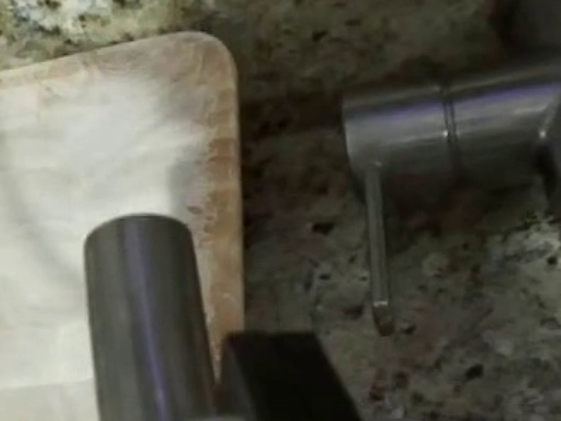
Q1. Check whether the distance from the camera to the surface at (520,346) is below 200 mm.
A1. nope

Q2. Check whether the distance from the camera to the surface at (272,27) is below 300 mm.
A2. nope

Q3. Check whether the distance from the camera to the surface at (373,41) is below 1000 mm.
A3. yep

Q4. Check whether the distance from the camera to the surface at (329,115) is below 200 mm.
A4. nope

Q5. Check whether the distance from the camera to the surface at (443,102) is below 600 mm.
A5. yep

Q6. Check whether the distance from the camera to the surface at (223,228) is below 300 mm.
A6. nope

